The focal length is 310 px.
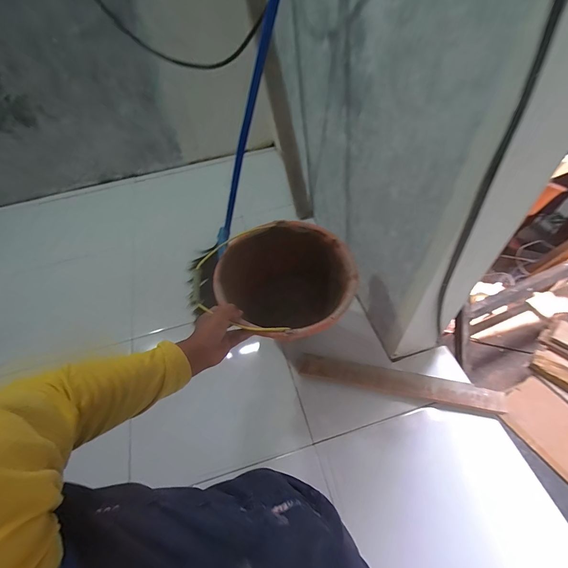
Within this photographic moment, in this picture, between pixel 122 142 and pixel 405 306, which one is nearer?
pixel 405 306

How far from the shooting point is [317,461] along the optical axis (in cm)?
66.4

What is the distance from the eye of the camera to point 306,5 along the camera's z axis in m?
0.710

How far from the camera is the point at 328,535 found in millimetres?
235

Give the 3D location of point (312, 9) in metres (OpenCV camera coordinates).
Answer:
(0.064, -0.613, 0.686)

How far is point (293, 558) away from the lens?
20.9 centimetres

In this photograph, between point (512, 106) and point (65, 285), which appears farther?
point (65, 285)

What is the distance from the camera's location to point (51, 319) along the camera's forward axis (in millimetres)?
1509

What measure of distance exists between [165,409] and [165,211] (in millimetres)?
1130

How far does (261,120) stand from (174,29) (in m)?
0.418

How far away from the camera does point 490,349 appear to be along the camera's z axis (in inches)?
48.16

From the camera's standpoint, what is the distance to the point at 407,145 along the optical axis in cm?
49.0

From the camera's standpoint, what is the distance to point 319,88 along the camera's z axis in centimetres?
78.0

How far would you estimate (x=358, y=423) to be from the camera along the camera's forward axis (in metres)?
0.696

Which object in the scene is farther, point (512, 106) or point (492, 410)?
point (492, 410)

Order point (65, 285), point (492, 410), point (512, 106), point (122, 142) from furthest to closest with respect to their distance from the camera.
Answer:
point (65, 285) → point (122, 142) → point (492, 410) → point (512, 106)

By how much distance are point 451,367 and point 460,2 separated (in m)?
0.700

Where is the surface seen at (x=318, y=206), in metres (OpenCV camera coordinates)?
(0.120, -0.271, 1.078)

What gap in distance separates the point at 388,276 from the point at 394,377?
252mm

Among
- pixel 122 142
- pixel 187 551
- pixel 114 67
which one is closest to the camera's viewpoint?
pixel 187 551

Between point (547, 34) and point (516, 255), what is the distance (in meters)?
2.529

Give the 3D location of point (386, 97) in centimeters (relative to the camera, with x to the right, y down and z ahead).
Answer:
(16.8, -30.7, 50.5)

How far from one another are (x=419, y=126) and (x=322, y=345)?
53.8 cm
